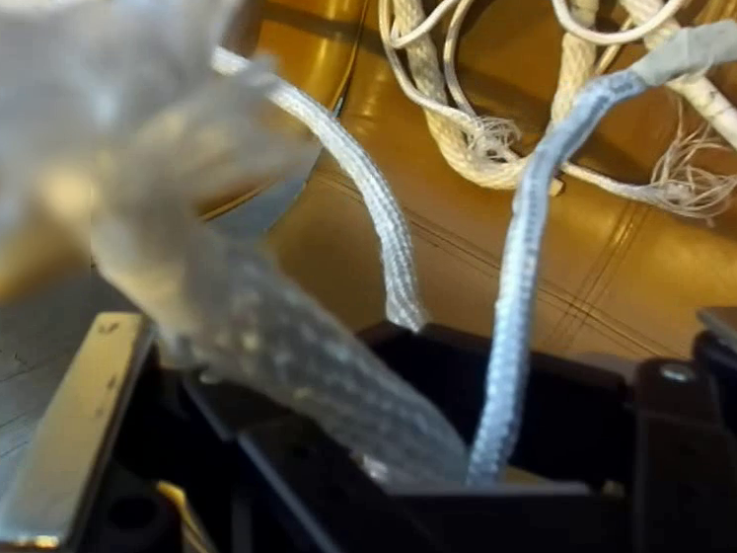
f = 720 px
How far does the camera sit from the point at (704,203)?
=> 44.5 centimeters
How far does the camera sit from the point at (654,475)?
=> 9.5 centimeters
How far does the camera sit from the point at (447,118)?
=> 49.9 centimeters
How far does the camera sit from the point at (695,211)?
=> 44.9 centimeters
How far does the camera sit from the point at (465,289)?
=> 48.8 centimeters
How far does the camera sit from the point at (58,530)?
=> 8.2 centimeters
Determine whether the point at (659,442) is located at a distance greater than 20 centimeters from the camera. Answer yes or no.
=> no
how far the point at (447,118) from the point at (704,203)
=> 16.2 centimeters
